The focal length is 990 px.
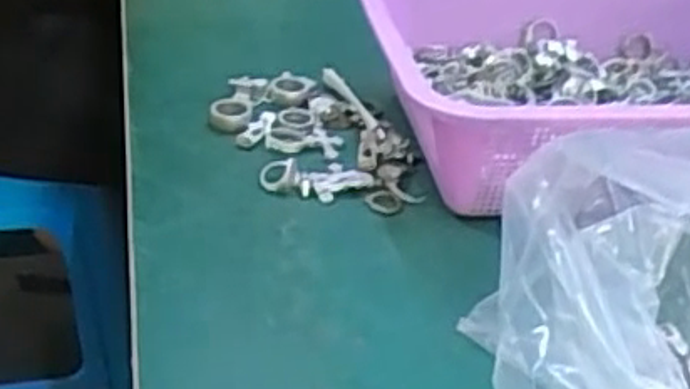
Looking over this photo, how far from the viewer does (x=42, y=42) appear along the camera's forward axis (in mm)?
906

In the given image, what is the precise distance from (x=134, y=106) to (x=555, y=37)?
288mm

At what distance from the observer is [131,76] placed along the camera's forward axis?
2.159 feet

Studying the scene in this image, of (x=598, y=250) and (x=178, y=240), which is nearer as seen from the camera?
(x=598, y=250)

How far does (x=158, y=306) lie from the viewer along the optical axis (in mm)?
455

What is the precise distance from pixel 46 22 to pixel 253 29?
269 millimetres

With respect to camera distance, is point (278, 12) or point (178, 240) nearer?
point (178, 240)

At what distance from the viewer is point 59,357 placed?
1465 mm

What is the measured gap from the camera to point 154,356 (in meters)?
0.43

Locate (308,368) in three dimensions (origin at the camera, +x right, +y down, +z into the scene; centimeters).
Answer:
(-1.6, 7.4, 42.5)

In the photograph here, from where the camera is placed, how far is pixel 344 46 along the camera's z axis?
2.221 ft

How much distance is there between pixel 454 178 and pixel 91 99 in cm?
50.6

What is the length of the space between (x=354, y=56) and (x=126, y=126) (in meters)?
0.16

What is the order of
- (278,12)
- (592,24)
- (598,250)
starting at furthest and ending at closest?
(278,12)
(592,24)
(598,250)

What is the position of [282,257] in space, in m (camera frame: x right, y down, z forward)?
(-0.032, 0.031, 0.495)

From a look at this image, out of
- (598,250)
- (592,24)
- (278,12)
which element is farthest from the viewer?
(278,12)

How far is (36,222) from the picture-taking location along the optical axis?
1.06 metres

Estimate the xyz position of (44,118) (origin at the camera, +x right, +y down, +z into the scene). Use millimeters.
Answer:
(-291, -74, 948)

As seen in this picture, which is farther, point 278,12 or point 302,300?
point 278,12

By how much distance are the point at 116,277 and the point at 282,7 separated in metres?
0.42

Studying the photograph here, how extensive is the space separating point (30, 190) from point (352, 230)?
23.87 inches

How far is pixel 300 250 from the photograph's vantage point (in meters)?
0.50

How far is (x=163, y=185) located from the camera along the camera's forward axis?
0.54m
